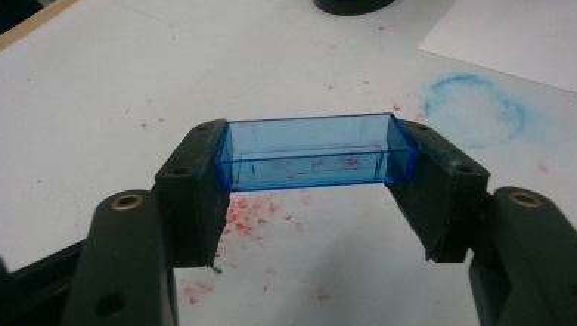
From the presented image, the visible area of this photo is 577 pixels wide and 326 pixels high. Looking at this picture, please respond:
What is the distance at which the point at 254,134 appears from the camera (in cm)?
10.4

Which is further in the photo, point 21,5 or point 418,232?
point 21,5

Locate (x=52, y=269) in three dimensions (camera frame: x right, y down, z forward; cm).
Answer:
(-5.0, 2.3, 6.8)

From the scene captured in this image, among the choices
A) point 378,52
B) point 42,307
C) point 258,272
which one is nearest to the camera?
point 42,307

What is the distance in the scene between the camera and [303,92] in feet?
0.636

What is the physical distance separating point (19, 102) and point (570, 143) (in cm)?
35.9

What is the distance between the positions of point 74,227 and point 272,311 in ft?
0.397

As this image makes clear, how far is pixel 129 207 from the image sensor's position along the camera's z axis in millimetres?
73

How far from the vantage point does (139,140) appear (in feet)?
0.659

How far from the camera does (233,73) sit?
8.58 inches

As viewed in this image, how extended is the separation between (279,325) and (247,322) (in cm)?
1.3

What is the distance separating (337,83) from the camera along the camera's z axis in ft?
0.630

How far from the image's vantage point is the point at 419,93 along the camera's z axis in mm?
174

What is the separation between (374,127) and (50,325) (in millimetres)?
95

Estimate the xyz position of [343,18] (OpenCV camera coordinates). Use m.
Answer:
(0.039, -0.102, 0.226)

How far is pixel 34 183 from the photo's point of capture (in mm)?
199

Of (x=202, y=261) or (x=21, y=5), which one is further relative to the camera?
(x=21, y=5)

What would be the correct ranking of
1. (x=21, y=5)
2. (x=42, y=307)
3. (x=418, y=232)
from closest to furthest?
(x=42, y=307)
(x=418, y=232)
(x=21, y=5)

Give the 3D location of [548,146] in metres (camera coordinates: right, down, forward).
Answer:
(0.117, -0.007, 0.142)

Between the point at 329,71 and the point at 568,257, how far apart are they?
16.2 cm

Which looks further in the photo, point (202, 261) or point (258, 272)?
point (258, 272)

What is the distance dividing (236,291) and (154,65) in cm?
18.6

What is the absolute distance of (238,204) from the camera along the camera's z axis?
160 millimetres
